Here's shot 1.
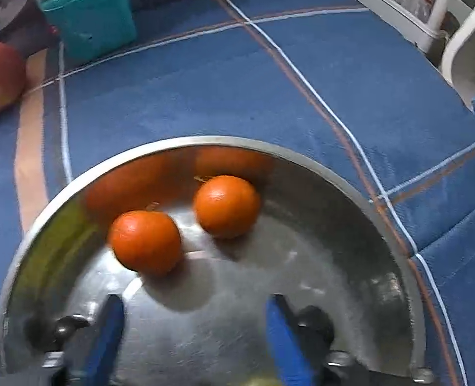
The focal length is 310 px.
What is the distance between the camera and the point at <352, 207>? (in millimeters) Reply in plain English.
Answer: 163 mm.
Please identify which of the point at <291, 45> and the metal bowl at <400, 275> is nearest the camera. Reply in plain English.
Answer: The metal bowl at <400, 275> sits closer.
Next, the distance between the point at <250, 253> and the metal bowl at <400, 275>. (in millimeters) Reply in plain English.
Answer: Around 90 mm.
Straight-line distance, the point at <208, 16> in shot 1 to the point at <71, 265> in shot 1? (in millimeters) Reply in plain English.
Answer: ~285 mm
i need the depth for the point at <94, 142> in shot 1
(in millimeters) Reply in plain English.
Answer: About 207 mm from the camera.
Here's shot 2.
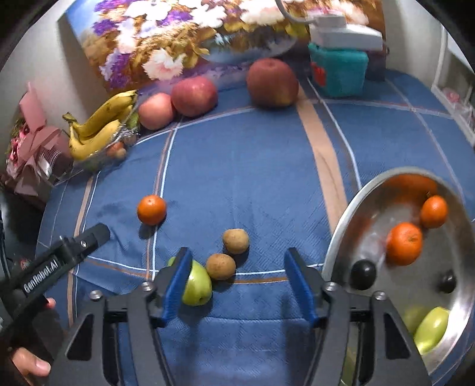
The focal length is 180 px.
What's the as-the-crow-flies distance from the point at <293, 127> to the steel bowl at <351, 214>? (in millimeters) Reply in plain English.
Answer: The distance is about 140 mm.
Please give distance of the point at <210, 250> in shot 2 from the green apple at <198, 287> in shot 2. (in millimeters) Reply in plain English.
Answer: I get 47 mm.
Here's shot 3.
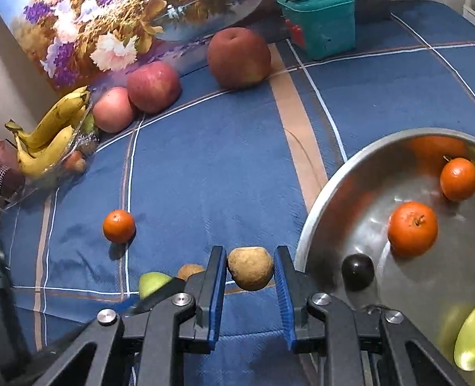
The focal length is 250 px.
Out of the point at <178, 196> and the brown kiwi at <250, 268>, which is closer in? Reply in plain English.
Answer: Closer: the brown kiwi at <250, 268>
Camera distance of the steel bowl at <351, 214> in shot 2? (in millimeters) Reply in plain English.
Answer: About 126 mm from the camera.
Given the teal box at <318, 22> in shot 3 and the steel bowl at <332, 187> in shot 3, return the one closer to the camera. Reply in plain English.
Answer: The steel bowl is nearer the lens.
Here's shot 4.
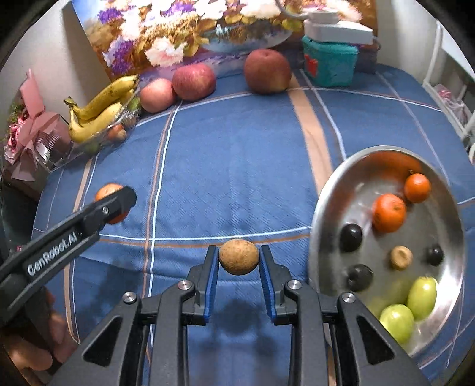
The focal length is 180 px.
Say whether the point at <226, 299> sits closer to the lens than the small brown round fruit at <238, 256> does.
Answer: no
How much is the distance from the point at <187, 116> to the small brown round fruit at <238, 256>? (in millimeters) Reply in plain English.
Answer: Somewhere around 251 mm.
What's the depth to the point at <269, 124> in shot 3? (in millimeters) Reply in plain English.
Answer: About 243 mm.
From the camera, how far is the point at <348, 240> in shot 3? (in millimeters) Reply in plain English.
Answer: 172 mm or so.
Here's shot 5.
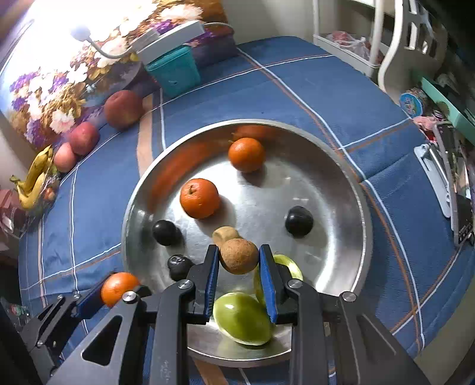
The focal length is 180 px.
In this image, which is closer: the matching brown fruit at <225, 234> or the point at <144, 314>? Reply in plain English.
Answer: That would be the point at <144, 314>.
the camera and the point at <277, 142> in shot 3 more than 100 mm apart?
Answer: yes
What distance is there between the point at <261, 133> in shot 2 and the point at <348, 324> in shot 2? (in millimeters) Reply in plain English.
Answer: 222 mm or so.
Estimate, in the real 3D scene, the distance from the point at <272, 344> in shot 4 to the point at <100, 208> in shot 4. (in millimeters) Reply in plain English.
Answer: They're about 184 mm apart.
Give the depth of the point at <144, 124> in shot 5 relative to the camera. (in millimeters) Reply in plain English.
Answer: 268 mm from the camera.
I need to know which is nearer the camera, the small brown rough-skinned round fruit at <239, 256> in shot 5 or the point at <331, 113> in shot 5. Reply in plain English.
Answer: That would be the small brown rough-skinned round fruit at <239, 256> in shot 5.
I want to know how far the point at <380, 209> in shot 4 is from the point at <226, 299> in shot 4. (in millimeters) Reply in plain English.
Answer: Approximately 171 mm.
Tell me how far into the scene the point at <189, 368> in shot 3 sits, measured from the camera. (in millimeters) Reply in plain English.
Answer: 171 mm from the camera.
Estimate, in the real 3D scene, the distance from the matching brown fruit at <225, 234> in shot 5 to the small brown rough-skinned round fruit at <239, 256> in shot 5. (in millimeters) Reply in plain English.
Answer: ~46 mm
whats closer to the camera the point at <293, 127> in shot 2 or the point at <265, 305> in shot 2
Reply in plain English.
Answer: Should be the point at <265, 305> in shot 2.
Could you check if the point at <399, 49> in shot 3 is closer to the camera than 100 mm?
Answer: no
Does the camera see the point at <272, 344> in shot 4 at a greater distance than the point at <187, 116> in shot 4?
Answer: no
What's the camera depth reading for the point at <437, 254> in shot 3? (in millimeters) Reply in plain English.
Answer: Approximately 141 mm.
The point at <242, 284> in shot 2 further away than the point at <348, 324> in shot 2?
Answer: yes
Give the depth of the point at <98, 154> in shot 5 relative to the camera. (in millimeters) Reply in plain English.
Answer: 279 mm from the camera.
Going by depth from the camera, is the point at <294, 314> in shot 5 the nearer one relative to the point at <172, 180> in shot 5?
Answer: yes
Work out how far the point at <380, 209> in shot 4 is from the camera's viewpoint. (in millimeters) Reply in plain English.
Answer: That's 134 mm.
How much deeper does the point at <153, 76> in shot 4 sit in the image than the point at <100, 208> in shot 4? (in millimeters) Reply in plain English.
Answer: Depth difference is 190 mm.
